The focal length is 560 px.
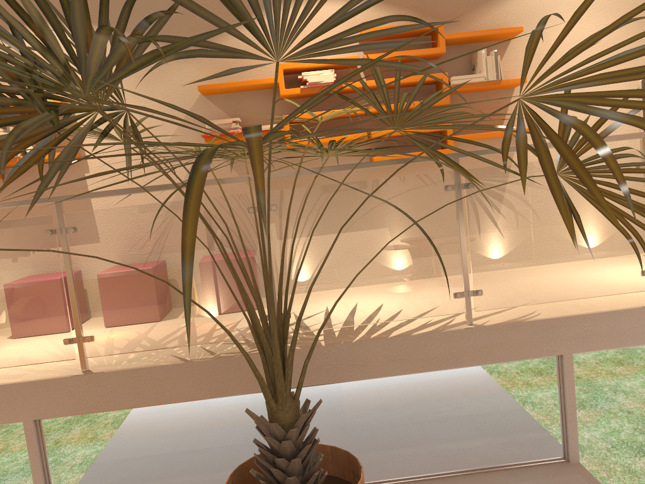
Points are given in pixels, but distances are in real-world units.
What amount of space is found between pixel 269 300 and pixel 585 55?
3519 millimetres

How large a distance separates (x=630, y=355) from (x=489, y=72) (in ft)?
6.90

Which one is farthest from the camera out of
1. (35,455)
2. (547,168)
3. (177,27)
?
(177,27)

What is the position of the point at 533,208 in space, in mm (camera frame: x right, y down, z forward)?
(1082, -169, 2860)

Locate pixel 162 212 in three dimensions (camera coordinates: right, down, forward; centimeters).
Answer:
(-80, -15, 277)

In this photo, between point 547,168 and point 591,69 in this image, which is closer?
point 547,168

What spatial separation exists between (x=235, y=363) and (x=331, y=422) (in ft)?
1.96

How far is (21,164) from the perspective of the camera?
2032mm

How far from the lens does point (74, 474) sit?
289 centimetres

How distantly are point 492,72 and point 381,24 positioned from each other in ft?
8.29

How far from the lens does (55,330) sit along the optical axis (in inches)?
110

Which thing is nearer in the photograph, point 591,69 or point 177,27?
point 591,69

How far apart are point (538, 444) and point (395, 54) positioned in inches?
105

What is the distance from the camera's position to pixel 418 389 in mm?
2932

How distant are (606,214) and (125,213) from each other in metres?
2.14

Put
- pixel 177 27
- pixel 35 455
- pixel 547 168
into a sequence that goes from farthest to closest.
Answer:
pixel 177 27 → pixel 35 455 → pixel 547 168

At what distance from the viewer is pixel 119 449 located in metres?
2.89

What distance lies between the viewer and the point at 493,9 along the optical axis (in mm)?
4152

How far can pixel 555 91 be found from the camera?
147 cm

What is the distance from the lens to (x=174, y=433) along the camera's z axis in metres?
2.89

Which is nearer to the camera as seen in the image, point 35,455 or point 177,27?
point 35,455

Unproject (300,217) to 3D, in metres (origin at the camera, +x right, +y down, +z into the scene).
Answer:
(-0.10, -0.11, 2.46)

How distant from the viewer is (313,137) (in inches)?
118
